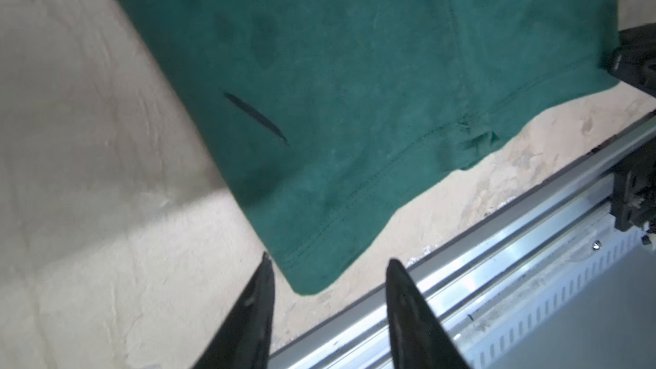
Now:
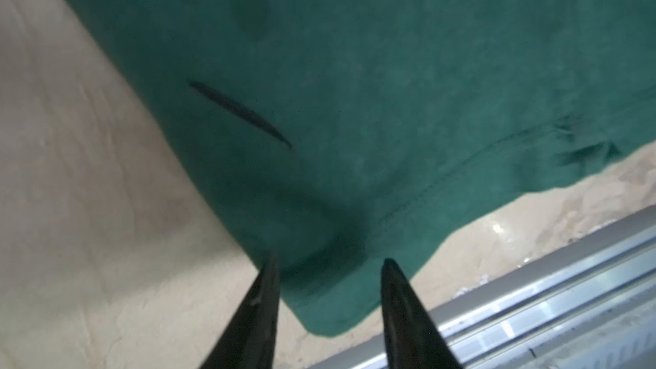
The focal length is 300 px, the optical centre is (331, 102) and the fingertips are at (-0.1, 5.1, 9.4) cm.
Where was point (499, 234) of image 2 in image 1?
[434, 210]
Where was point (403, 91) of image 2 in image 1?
[360, 101]
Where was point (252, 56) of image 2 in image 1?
[263, 77]
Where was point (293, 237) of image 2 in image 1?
[287, 209]
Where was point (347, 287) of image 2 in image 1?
[327, 248]
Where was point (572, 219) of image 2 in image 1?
[484, 196]
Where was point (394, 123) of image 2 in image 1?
[355, 124]
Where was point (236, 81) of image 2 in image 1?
[250, 95]
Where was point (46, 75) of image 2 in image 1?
[118, 92]
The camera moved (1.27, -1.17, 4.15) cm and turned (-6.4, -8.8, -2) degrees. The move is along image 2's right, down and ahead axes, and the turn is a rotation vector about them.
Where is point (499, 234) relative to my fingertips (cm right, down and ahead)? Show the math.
In image 1: (434, 210)
Lens distortion: small
Without the rotation = (434, 210) rotated by (6.4, 8.8, 2) degrees = (481, 184)
Parallax in y = 184 − 234 = -50 px
Pixels from centre = 184 − 102 = 82 px
Depth = (focal length × move down − pixels from centre × move ahead) / parallax = (300 × (-1.17) − 82 × 4.15) / (-50) = (-351 − 340.3) / (-50) = -691.3 / (-50) = 13.8 cm
Right of the camera ≈ 7.8 cm
Down from the camera ≈ 5.7 cm
Offset = (right, down, depth) − fingertips = (7.8, 5.7, 13.8) − (-0.1, 5.1, 9.4) = (7.9, 0.6, 4.4) cm
Would closing now pinch that exact spot? no
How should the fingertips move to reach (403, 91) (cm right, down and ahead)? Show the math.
In image 1: (360, 101)
Lens distortion: small
Without the rotation = (360, 101) rotated by (6.4, 8.8, 2) degrees = (409, 69)
Parallax in y = 69 − 91 = -22 px
Pixels from centre = 69 − 102 = -33 px
Depth = (focal length × move down − pixels from centre × move ahead) / parallax = (300 × (-1.17) − (-33) × 4.15) / (-22) = (-351 − (-136.95)) / (-22) = -214.05 / (-22) = 9.7 cm
Right of the camera = (x − centre x) × depth / focal length = (403 − 331) × 9.7 / 300 = 2.3 cm
Down from the camera = (y − centre y) × depth / focal length = (91 − 102) × 9.7 / 300 = -0.4 cm
Offset = (right, down, depth) − fingertips = (2.3, -0.4, 9.7) − (-0.1, 5.1, 9.4) = (2.4, -5.5, 0.3) cm
Would closing now pinch that exact spot? no
